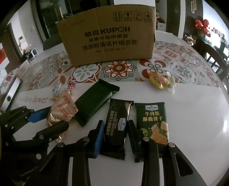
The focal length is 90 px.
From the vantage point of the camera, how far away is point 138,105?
0.445 ft

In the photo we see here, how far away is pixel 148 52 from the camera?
0.19 metres

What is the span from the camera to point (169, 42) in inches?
12.42

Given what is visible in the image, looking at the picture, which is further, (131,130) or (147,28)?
(147,28)

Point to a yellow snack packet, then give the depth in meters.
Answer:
(157, 81), 0.149 meters

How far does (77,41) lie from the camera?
0.540ft

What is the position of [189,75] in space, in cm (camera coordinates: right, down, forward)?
(20.2, -6.4, 17.3)

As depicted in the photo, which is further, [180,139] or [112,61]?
[112,61]

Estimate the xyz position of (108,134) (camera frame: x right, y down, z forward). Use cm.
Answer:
(-1.0, 4.8, 11.1)

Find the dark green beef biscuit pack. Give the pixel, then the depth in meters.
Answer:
(153, 121), 0.113 meters

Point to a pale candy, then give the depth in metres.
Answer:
(171, 82), 0.151 metres

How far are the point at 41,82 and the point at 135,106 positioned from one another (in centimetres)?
32.3

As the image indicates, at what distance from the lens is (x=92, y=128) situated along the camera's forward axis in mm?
127

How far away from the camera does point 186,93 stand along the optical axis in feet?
0.47

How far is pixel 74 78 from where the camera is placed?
0.21 metres

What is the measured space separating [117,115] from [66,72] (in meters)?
0.21

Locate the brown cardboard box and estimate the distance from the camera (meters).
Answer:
(109, 34), 0.158 meters

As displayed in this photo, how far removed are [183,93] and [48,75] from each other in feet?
1.34

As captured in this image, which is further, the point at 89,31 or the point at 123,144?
the point at 89,31

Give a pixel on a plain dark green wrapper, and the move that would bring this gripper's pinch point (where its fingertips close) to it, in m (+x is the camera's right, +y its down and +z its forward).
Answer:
(95,103), offset (-0.034, -0.029, 0.013)

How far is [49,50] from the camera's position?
0.55 metres

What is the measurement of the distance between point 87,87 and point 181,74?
231 mm

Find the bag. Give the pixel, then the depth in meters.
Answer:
(63, 110), 0.109 meters
